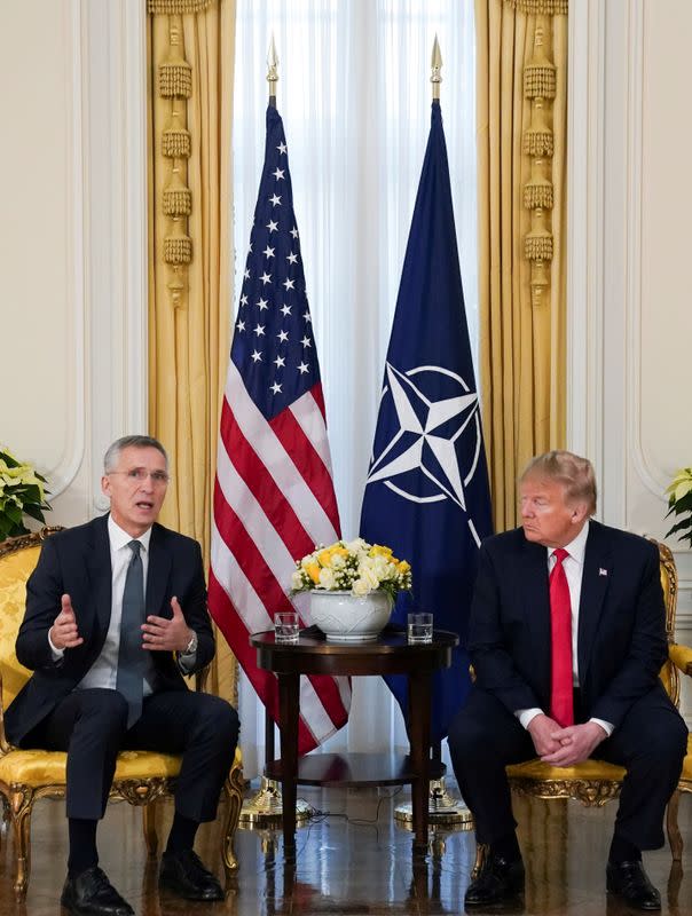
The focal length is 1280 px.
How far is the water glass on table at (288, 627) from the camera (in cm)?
436.7
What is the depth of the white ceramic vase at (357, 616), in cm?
435.2
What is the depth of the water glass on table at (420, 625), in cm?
434.0
